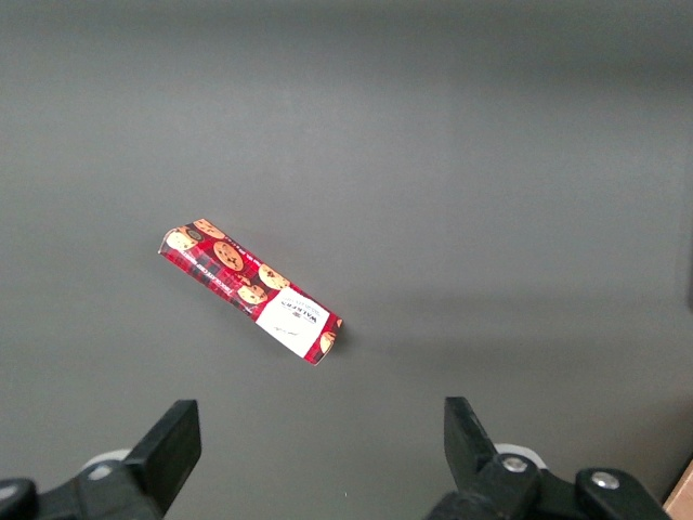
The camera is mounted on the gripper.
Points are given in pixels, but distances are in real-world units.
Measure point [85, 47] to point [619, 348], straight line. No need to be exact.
79 centimetres
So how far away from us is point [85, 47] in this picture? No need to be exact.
50 centimetres
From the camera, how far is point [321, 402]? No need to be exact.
59 centimetres
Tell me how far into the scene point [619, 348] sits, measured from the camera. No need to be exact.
57 centimetres
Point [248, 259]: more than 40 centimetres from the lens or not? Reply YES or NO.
YES
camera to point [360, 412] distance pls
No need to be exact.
59 centimetres
